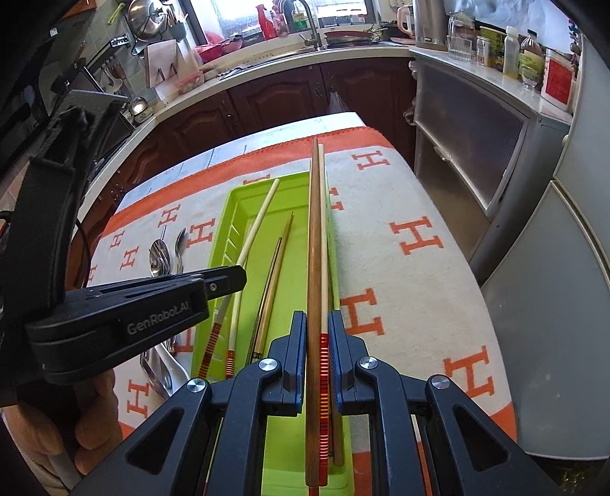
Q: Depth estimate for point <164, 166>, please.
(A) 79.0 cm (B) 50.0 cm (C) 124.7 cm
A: A
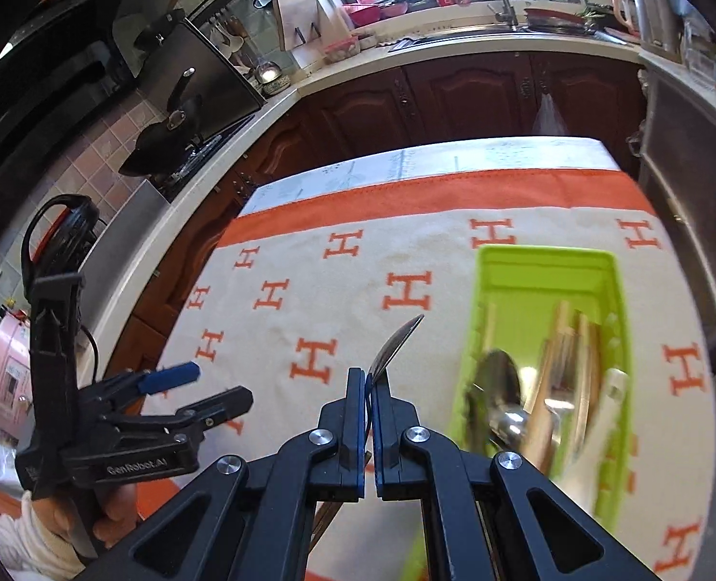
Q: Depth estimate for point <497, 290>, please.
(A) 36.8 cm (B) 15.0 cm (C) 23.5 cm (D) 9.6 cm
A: C
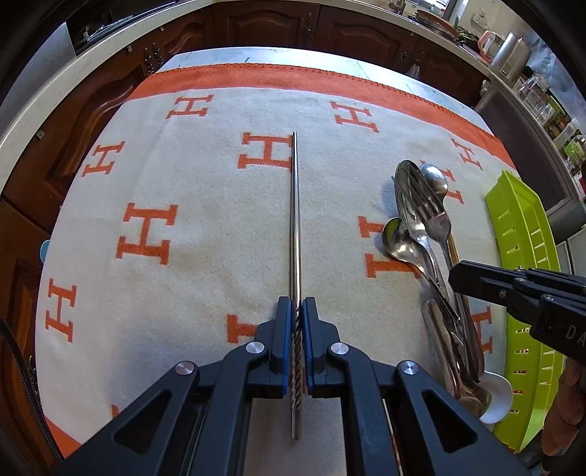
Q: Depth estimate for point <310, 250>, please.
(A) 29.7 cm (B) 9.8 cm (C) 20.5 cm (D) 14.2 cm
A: D
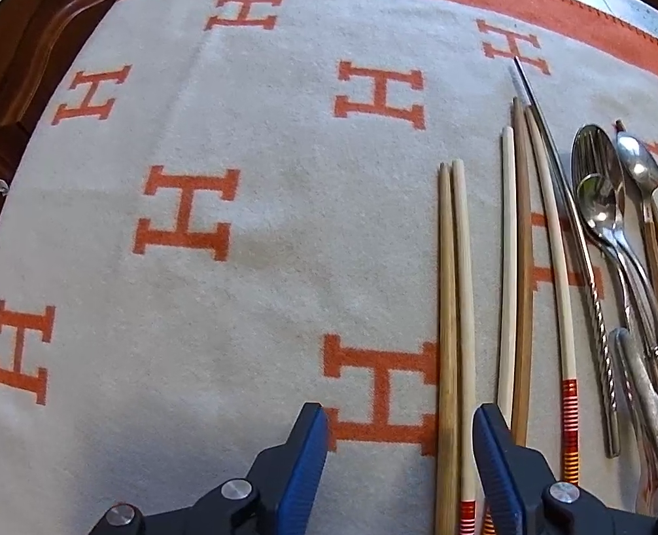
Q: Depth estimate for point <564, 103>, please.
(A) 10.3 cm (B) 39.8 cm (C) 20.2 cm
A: C
